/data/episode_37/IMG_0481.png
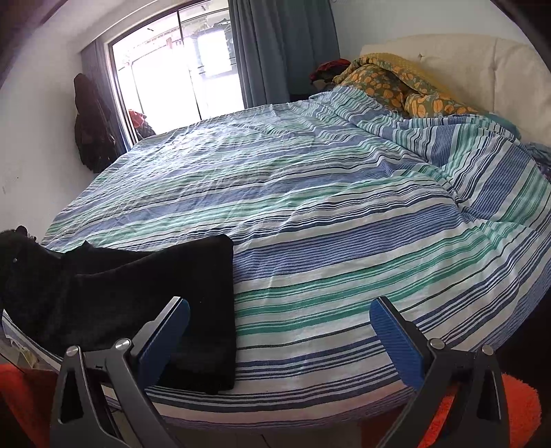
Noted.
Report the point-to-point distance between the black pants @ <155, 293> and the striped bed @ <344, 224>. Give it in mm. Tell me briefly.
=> Best guess: 250 mm.
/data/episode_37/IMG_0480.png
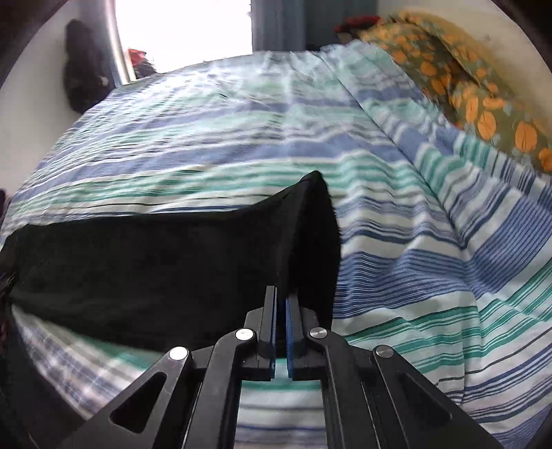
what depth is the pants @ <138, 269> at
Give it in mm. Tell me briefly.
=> Approximately 173 mm.
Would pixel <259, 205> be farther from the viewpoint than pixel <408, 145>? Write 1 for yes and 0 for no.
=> 0
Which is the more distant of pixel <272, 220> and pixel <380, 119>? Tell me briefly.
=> The farther one is pixel <380, 119>.
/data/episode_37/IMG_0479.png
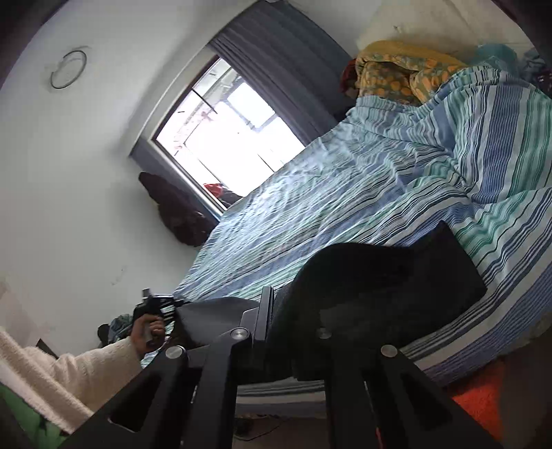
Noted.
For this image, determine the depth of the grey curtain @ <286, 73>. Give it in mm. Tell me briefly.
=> Somewhere near 1835 mm.
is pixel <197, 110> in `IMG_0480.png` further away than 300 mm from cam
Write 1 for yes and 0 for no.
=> 1
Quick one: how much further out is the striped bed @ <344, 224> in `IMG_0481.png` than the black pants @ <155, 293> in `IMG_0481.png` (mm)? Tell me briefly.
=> By about 55 mm.
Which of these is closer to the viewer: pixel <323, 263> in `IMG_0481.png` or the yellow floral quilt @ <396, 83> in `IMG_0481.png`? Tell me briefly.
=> I'd say pixel <323, 263> in `IMG_0481.png`.
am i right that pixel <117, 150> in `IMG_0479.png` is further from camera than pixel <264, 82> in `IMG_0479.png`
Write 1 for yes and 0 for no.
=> 1
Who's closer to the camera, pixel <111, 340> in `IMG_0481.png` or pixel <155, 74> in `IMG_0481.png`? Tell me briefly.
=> Pixel <111, 340> in `IMG_0481.png`.
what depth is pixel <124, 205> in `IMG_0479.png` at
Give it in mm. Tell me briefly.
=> The depth is 2310 mm.
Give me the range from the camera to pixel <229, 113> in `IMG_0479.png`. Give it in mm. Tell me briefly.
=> I'd estimate 2548 mm.
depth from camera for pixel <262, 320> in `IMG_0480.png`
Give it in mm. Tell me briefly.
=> About 86 mm from the camera.
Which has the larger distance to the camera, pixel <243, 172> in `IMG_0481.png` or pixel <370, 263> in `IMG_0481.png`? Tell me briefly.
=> Probably pixel <243, 172> in `IMG_0481.png`.
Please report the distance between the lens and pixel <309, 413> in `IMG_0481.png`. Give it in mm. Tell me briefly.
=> I'd say 117 mm.
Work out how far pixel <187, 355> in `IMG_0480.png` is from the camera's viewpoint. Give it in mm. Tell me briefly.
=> Roughly 62 mm.
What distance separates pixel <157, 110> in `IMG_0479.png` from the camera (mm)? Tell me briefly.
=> 2405 mm, roughly.
